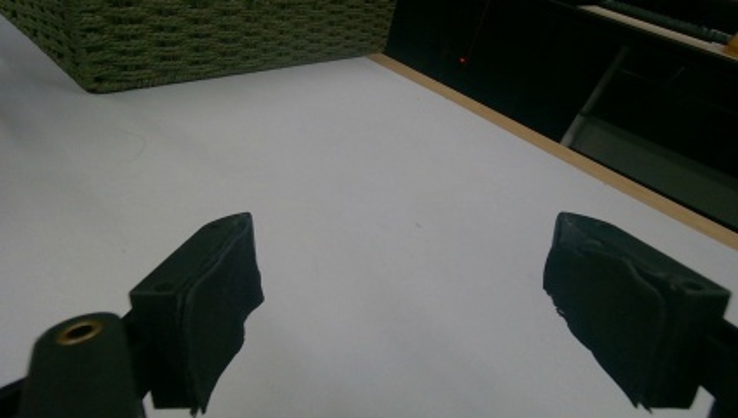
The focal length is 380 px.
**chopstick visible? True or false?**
false

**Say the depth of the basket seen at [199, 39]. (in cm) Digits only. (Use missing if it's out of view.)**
33.2

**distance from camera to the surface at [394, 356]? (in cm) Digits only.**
17.9

